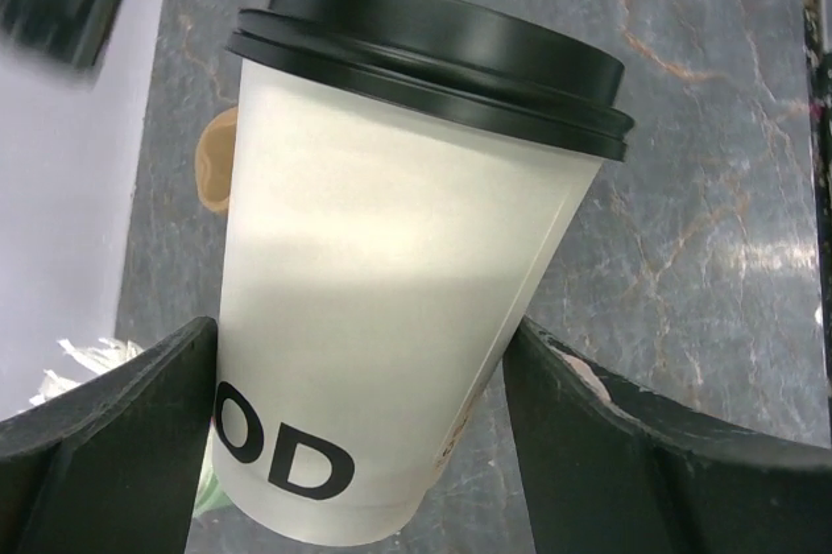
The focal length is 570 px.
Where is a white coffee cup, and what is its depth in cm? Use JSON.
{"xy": [398, 215], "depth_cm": 9.7}
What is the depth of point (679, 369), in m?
0.392
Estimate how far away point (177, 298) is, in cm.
66.3
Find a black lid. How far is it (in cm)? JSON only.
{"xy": [372, 37], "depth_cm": 8.8}
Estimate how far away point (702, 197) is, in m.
0.405
